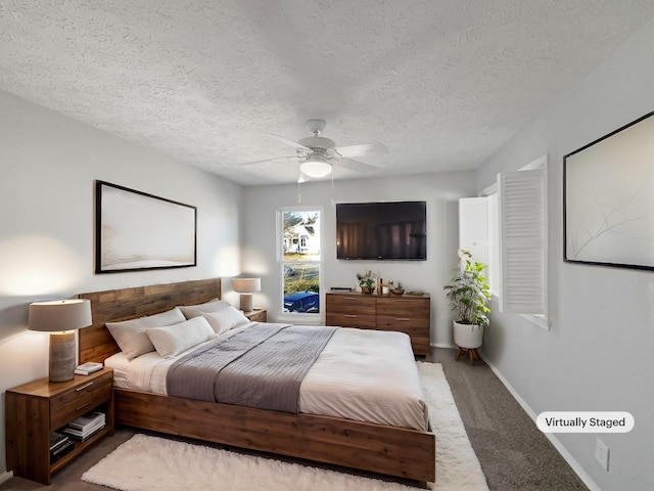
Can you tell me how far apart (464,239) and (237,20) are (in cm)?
378

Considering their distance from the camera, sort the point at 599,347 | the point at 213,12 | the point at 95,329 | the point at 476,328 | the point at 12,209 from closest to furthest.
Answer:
the point at 213,12, the point at 599,347, the point at 12,209, the point at 95,329, the point at 476,328

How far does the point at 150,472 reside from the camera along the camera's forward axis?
2.07m

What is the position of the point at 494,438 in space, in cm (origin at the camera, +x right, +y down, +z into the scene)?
(132, 152, 241)

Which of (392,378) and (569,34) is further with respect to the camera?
(392,378)

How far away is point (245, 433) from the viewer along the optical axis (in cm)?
226

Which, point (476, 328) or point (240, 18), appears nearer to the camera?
point (240, 18)

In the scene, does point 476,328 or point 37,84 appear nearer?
point 37,84

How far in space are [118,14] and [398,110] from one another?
75.2 inches

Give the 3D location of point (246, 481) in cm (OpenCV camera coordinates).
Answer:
(-52, 154, 199)

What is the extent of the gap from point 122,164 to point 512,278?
3.85 m

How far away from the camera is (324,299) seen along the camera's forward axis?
17.0 feet

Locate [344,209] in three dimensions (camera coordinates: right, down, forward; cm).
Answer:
(29, -60, 501)

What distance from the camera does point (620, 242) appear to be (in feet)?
5.38

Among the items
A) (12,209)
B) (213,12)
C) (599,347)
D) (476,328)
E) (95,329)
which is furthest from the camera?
(476,328)

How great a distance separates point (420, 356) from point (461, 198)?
7.52 feet

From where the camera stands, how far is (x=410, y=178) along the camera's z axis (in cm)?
479

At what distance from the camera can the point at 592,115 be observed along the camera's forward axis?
192cm

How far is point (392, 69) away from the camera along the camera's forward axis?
75.3 inches

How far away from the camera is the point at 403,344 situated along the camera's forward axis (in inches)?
121

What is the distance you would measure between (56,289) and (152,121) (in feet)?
5.29

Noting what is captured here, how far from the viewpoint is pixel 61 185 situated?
252 cm

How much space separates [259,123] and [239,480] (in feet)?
8.98
